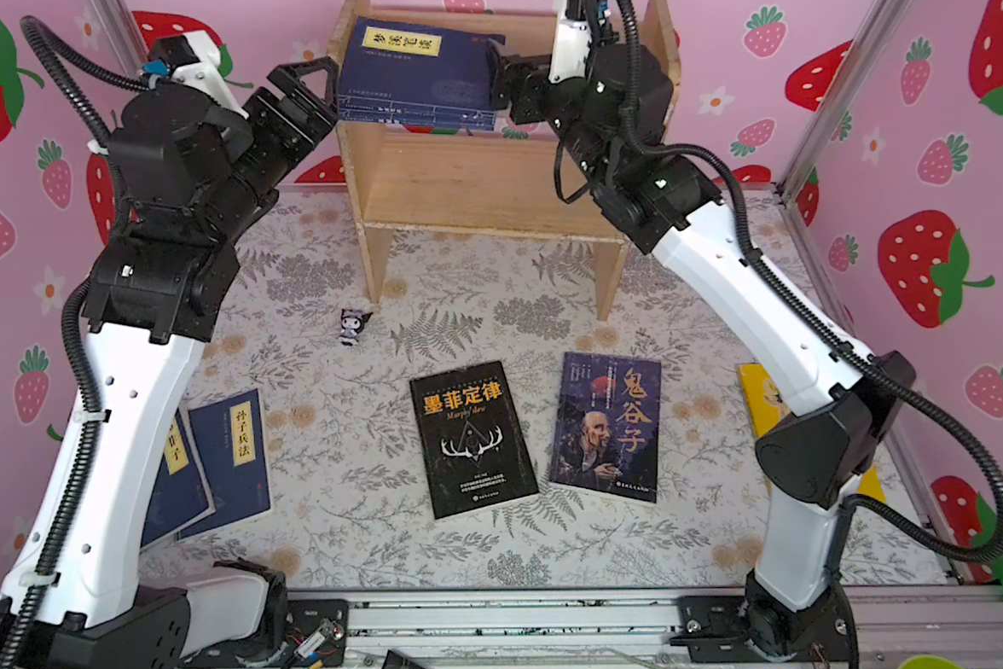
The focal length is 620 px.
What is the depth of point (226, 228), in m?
0.477
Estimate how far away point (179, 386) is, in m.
0.431
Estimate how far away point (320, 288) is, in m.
1.090
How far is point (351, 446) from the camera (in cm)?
91.4
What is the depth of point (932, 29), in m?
0.932
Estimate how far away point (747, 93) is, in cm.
112.5
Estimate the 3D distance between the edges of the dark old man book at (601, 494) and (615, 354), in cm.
20.8
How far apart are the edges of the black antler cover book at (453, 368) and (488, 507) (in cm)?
20.6
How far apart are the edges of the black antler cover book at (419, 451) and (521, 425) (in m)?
0.152
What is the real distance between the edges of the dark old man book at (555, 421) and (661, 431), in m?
0.152
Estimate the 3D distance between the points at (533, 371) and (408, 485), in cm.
26.1
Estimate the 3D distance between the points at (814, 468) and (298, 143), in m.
0.493
